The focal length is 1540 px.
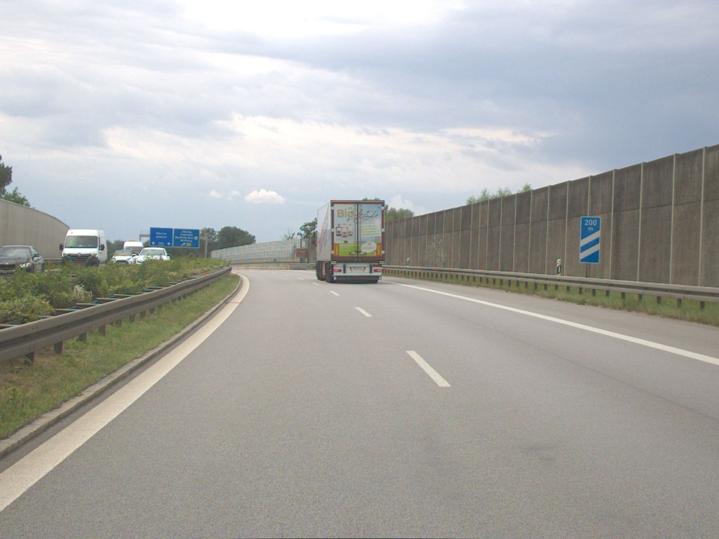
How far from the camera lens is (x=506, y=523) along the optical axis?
8628 mm

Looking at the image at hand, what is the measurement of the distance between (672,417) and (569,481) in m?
4.18

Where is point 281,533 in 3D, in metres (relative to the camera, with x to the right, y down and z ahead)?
(-0.42, 1.41, 8.26)

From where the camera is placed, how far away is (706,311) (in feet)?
110

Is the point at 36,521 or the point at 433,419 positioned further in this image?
the point at 433,419

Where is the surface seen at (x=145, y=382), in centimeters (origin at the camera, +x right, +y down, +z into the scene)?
(-243, 128, 1750)

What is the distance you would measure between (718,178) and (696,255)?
2.81 meters

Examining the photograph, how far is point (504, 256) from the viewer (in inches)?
3070

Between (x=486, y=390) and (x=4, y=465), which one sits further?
(x=486, y=390)

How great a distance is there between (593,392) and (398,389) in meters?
2.11

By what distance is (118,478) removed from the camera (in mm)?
10117

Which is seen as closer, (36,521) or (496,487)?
(36,521)

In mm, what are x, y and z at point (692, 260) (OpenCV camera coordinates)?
(9199, -242, 42621)

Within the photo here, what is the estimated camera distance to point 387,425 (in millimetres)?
13368

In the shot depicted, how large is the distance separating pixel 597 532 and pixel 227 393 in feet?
27.6

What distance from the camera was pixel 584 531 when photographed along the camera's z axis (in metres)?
8.32

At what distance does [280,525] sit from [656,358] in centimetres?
1366

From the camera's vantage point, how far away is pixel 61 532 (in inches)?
324

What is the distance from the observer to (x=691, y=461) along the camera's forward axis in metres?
11.1

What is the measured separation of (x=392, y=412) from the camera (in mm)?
14530

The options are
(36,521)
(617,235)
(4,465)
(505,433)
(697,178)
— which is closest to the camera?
(36,521)

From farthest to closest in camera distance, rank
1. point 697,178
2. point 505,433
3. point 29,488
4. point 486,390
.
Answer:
point 697,178 → point 486,390 → point 505,433 → point 29,488

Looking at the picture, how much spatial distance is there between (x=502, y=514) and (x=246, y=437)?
3.99 metres
